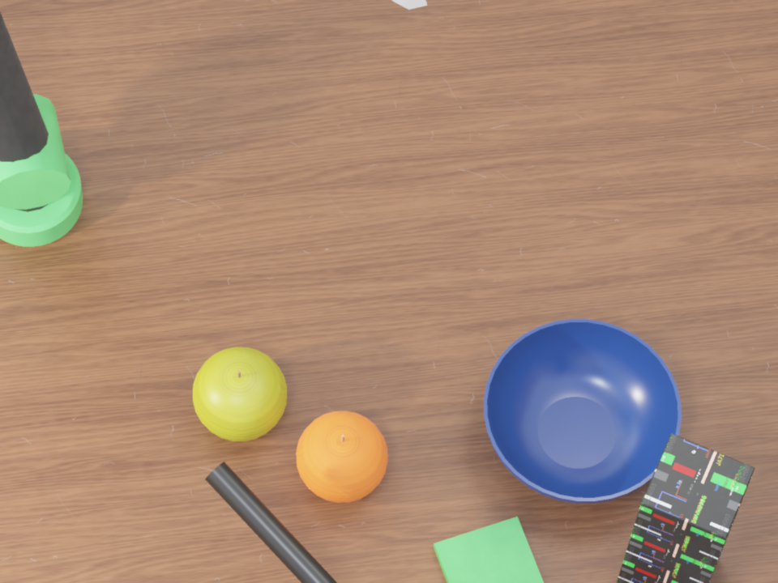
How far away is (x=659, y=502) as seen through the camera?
223.5cm

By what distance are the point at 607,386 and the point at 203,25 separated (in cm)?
51.7

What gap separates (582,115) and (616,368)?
266mm

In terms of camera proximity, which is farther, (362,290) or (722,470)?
(362,290)

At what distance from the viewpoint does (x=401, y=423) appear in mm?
2482

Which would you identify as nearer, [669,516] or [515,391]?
[669,516]

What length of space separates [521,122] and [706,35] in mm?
200

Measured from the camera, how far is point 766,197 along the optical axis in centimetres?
259.0

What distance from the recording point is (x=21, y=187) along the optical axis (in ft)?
8.046

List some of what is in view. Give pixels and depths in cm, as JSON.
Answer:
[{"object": "box", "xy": [685, 515], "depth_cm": 223.1}]

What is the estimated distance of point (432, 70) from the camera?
263.6cm

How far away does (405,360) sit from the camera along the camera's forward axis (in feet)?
8.228

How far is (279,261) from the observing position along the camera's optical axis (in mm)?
2546

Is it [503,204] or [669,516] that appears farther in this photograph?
[503,204]

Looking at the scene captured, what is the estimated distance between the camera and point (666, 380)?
8.049 feet

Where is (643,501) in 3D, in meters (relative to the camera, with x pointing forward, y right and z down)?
(2.235, 0.200, 0.165)

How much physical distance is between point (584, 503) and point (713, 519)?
0.643 feet

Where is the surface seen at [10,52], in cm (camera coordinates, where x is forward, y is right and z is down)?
(230.1, -30.6, -19.4)
